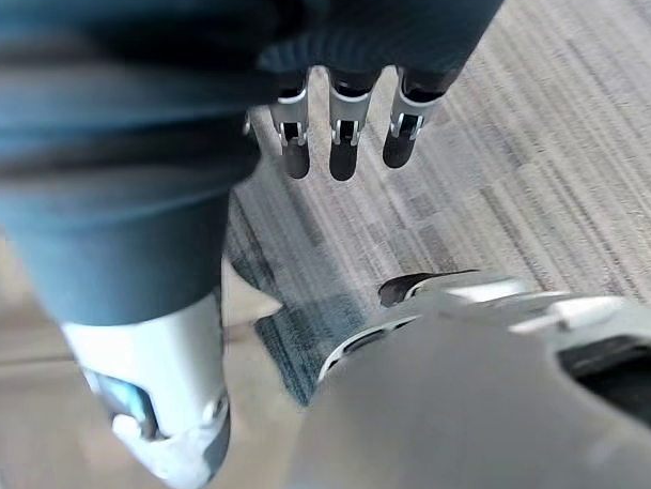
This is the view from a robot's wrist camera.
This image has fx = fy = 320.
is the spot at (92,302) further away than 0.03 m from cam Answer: yes
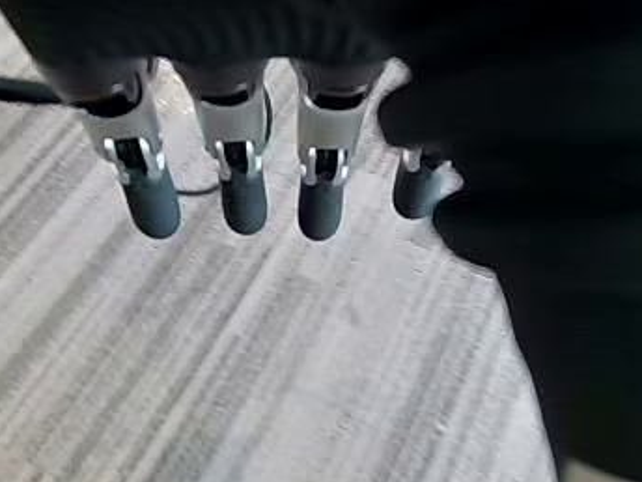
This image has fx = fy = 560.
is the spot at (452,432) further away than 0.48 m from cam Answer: yes
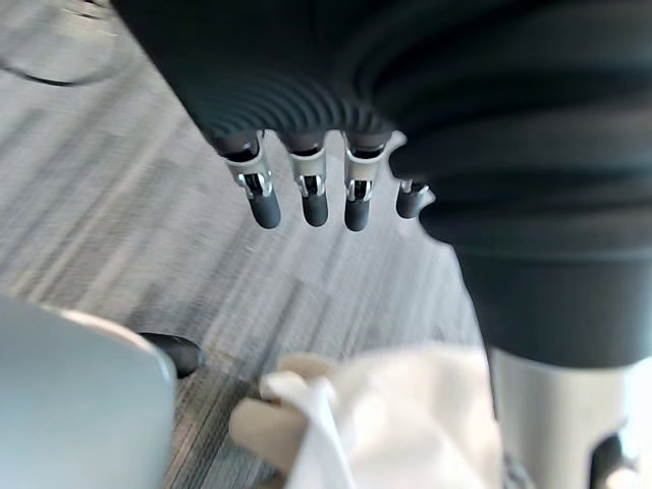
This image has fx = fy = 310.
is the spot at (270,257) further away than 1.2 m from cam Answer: no
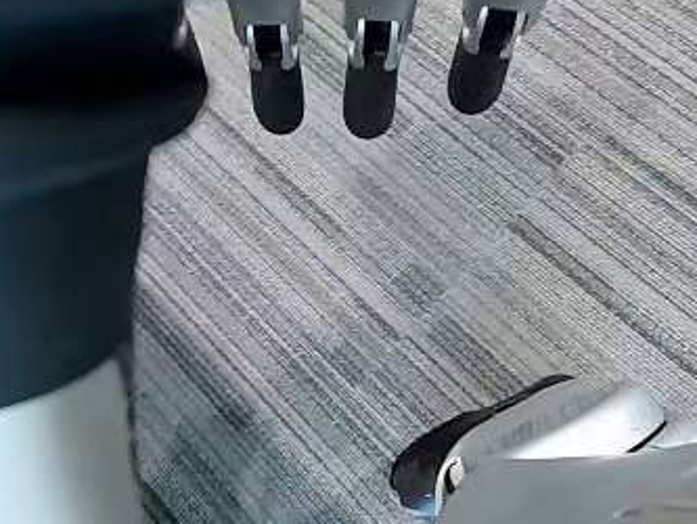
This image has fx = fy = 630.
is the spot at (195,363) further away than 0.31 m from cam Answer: yes
